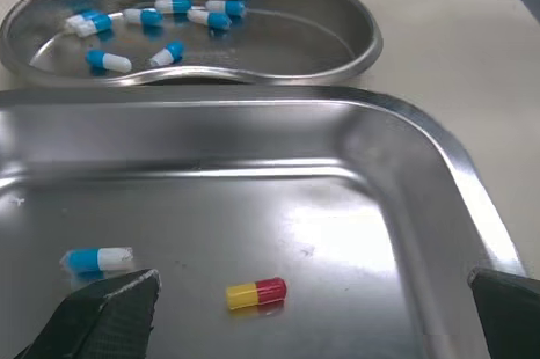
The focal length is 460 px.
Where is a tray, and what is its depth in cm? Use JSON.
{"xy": [306, 33], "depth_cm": 25.2}
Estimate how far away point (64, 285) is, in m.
0.150
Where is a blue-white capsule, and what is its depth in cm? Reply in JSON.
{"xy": [217, 21], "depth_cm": 25.4}
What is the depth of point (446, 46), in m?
0.250
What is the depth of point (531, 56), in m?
0.248
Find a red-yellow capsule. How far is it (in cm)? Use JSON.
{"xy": [268, 291], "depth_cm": 14.7}
